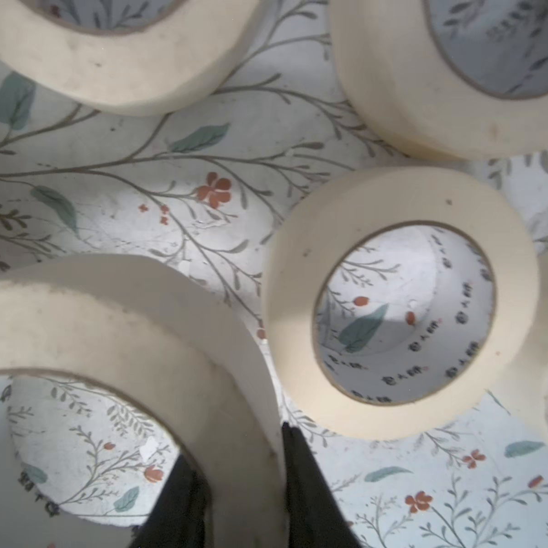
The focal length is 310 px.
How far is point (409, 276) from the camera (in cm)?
16.7
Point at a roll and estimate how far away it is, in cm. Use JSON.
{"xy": [397, 332], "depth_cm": 17.6}
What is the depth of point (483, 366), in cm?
14.2
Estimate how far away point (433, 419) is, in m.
0.149
